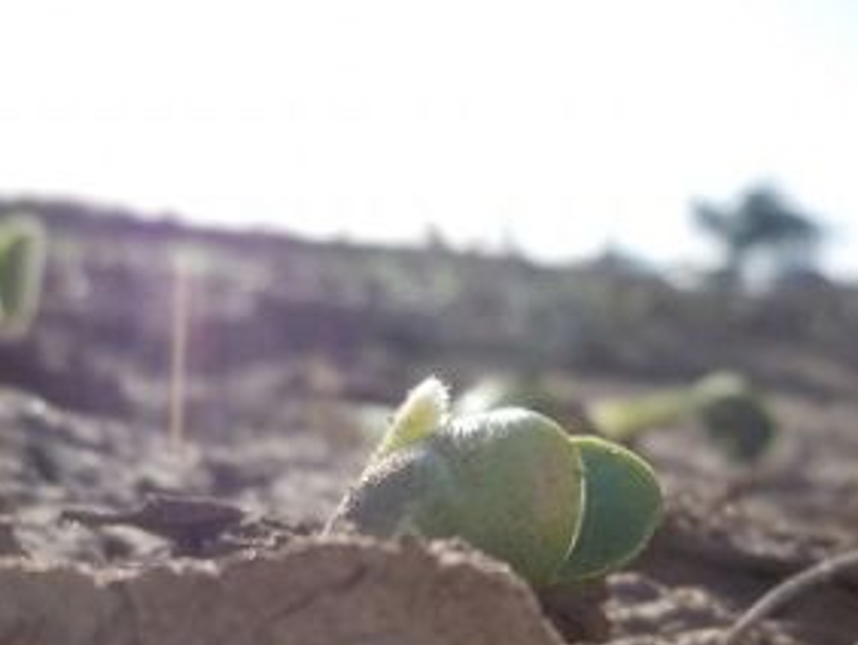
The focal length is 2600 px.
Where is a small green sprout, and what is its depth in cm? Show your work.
Location: (506, 488)
Endpoints: (366, 463), (658, 518)
Apparent span = √((658 − 366)² + (518 − 463)²) = 297 px
Real span ≈ 2.2 cm
Distance from the camera = focal length × real span / apparent span = 2600 × 2.2 / 297 = 19.3 cm
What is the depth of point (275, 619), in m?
0.159
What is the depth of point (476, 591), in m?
0.156
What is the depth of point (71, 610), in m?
0.159
